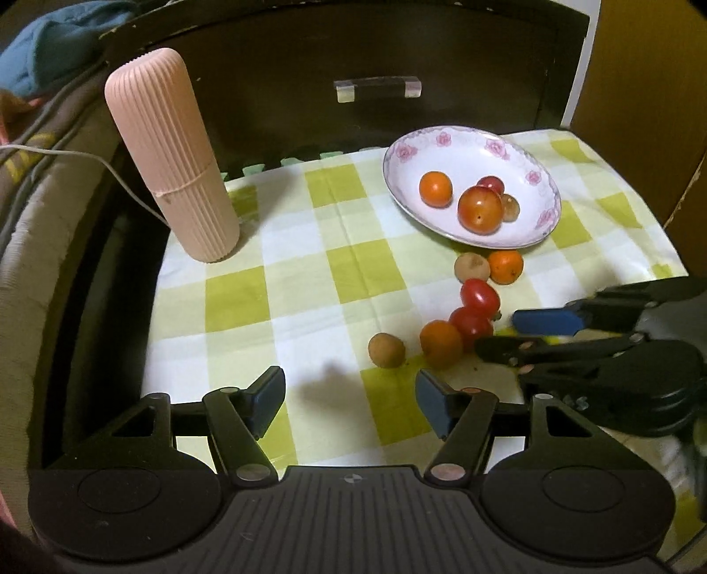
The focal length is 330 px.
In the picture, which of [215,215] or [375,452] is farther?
[215,215]

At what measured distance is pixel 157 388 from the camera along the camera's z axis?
0.724 ft

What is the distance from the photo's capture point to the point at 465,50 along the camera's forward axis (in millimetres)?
274

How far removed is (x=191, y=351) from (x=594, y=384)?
10.39 inches

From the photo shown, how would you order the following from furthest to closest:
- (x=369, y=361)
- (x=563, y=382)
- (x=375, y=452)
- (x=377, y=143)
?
(x=377, y=143)
(x=369, y=361)
(x=375, y=452)
(x=563, y=382)

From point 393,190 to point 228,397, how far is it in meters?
0.24

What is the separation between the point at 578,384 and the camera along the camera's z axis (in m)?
0.11

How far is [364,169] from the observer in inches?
13.74

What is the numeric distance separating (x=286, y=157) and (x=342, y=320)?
8.87 inches

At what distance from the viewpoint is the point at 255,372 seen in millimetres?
235

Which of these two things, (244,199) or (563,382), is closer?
(563,382)

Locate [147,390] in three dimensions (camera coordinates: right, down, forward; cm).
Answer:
(-16.3, 7.2, 21.9)

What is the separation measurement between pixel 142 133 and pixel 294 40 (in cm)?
18.6

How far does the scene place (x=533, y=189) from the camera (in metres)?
0.31

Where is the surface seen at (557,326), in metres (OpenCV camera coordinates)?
(0.135, 0.018, 0.188)

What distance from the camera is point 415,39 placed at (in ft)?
0.85

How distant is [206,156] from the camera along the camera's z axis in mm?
213

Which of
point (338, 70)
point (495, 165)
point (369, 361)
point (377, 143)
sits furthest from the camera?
point (377, 143)

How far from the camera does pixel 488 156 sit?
34.0cm

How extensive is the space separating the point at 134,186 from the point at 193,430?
0.32 m

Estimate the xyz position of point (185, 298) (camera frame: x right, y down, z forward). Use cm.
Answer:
(-14.9, -0.1, 26.9)

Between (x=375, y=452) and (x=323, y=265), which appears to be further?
(x=323, y=265)

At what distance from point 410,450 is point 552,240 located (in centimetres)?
25.0
